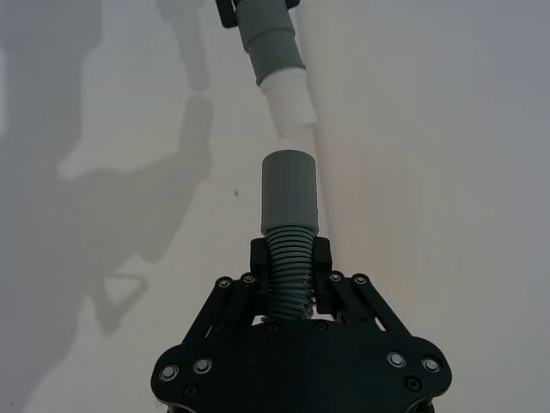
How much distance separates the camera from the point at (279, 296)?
15.3 centimetres
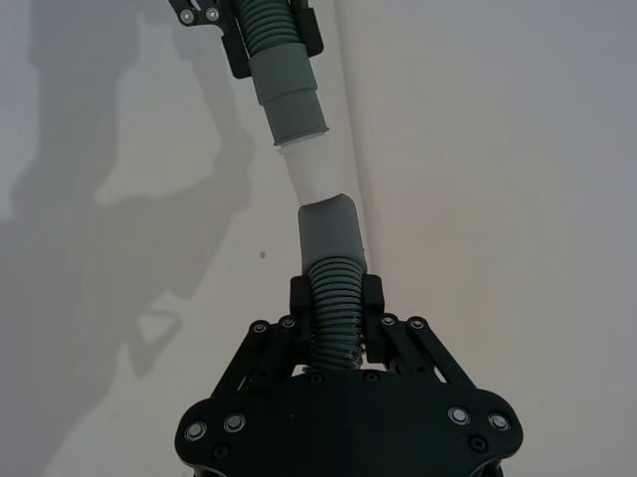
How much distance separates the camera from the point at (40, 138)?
20.4 centimetres
